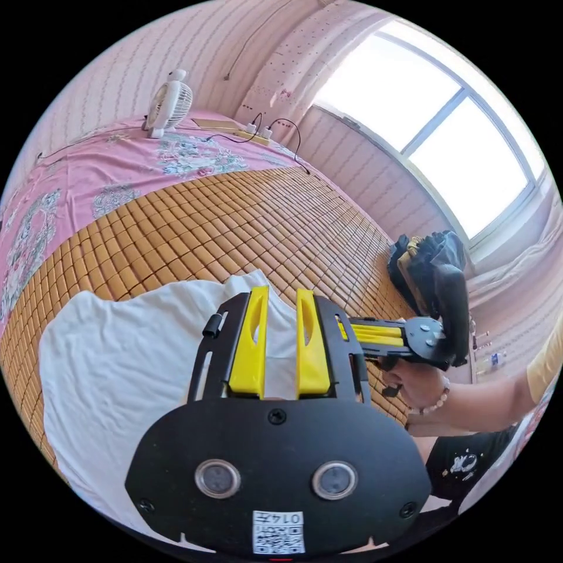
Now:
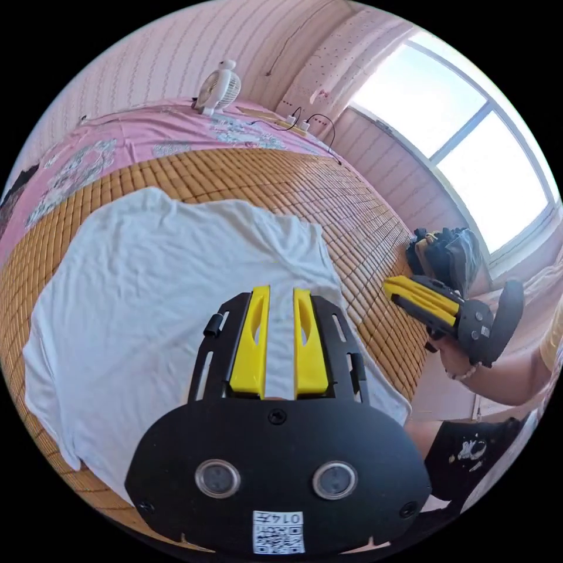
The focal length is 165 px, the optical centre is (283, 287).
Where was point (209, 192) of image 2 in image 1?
[155, 268]
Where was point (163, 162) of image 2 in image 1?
[102, 226]
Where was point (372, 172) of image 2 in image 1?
[342, 173]
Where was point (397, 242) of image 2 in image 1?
[377, 256]
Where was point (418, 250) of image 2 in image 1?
[401, 266]
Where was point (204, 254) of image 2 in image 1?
[170, 366]
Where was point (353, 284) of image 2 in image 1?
hidden
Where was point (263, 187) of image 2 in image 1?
[220, 240]
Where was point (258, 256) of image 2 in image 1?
hidden
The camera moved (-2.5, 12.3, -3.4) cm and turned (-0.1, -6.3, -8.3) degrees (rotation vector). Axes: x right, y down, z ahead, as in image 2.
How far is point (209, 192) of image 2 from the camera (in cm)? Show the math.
Match in image 1: (155, 268)
Lens distortion: too large to triangulate
Estimated depth ≈ 26.2 cm
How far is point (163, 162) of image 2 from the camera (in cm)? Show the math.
Match in image 1: (102, 226)
Lens distortion: too large to triangulate
Estimated depth ≈ 24.5 cm
